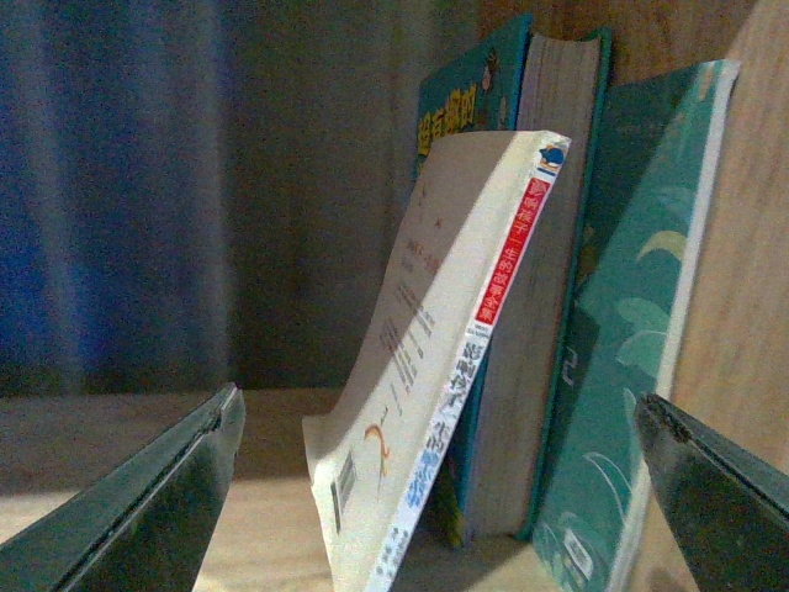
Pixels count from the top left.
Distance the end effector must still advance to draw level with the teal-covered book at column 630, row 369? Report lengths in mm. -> 67mm.
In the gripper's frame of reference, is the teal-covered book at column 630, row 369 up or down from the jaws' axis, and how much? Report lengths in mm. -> Down 42mm.
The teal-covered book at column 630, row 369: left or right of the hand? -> Right.
